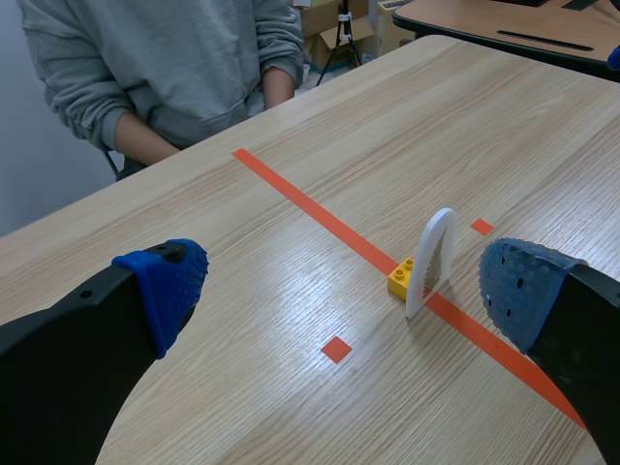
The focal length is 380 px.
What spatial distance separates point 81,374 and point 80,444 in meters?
0.014

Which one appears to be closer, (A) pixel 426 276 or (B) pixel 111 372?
(B) pixel 111 372

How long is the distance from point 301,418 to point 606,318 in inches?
9.98

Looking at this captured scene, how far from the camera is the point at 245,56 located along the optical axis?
0.727m

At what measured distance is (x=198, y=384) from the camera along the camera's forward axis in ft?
1.020

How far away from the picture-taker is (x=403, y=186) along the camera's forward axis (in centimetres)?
44.9

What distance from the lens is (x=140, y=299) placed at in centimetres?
8.8

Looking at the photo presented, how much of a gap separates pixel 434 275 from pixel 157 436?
0.258 m

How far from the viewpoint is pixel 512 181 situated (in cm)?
44.3

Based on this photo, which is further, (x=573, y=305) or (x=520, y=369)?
(x=520, y=369)

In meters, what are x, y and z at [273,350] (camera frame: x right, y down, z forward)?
(-0.034, 0.094, 0.326)

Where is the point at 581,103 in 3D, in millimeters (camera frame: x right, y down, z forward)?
(384, -196, 538)

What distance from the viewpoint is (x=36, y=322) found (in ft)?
0.210

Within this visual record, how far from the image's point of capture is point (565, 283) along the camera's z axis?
0.083 meters

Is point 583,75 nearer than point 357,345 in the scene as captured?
No

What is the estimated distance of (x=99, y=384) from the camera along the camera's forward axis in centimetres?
7.6

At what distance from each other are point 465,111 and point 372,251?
0.968 feet

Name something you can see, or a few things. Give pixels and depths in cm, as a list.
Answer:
- yellow brick (400, 279): 35.0 cm
